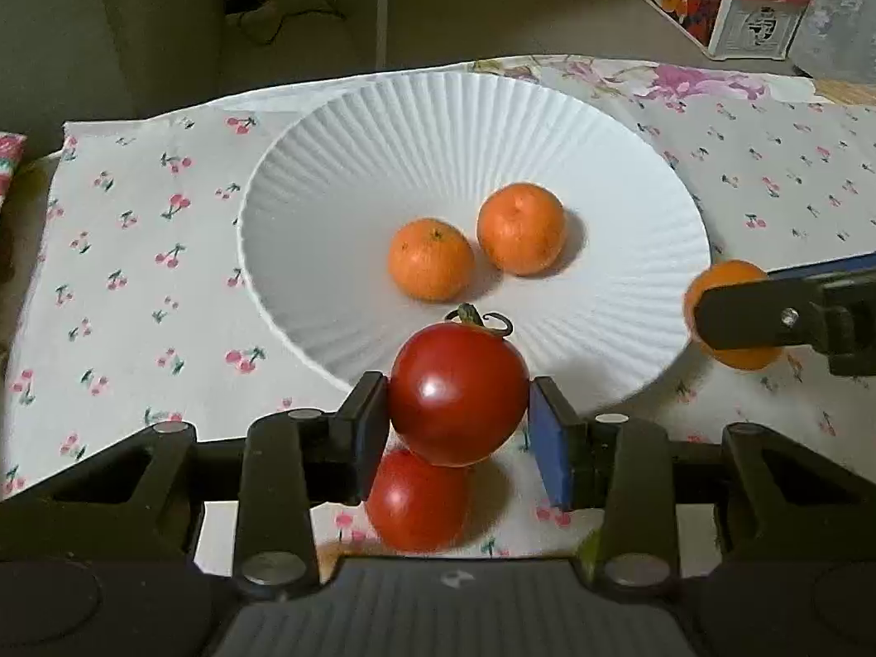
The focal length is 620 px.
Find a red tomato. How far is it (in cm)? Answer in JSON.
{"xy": [459, 389], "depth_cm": 14.0}
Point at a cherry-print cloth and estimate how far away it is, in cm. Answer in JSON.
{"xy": [142, 325], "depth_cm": 26.2}
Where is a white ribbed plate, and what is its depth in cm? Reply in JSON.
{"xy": [414, 146], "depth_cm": 32.2}
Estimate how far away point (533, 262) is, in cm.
27.7
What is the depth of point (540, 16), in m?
1.202
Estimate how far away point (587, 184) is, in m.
0.316
